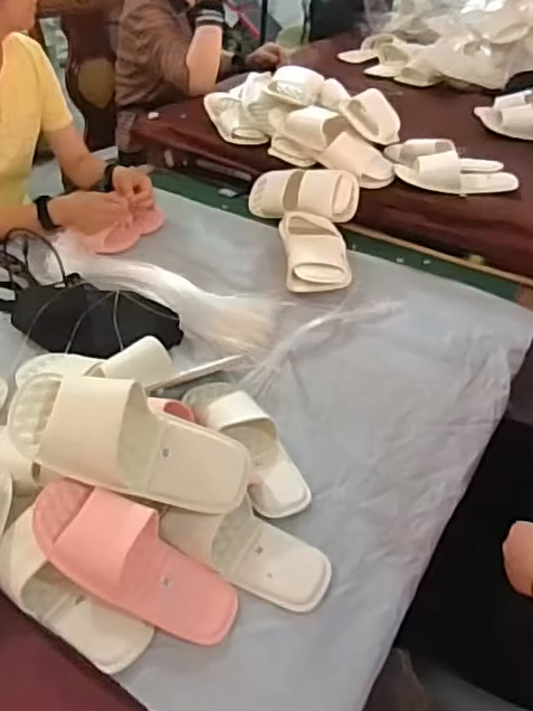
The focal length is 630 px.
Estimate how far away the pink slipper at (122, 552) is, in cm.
64.9
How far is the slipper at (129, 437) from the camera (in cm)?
70.7
